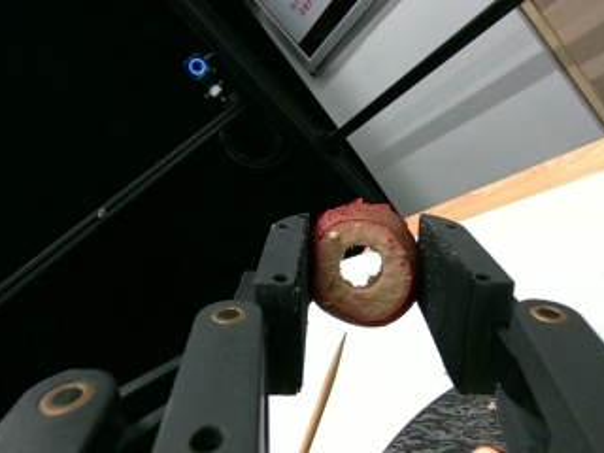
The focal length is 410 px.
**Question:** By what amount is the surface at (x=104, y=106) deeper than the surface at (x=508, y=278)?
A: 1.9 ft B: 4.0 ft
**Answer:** B

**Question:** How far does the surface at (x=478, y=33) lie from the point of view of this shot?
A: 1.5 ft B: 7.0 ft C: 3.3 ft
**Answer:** C

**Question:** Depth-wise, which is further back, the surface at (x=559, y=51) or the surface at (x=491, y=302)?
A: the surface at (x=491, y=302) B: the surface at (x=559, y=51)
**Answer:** B

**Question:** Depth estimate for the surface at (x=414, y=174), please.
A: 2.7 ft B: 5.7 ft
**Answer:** B

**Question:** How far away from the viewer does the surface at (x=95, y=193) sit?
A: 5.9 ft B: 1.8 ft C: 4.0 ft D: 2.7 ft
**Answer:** C

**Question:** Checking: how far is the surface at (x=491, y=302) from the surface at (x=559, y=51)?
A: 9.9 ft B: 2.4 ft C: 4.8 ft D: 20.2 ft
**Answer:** C

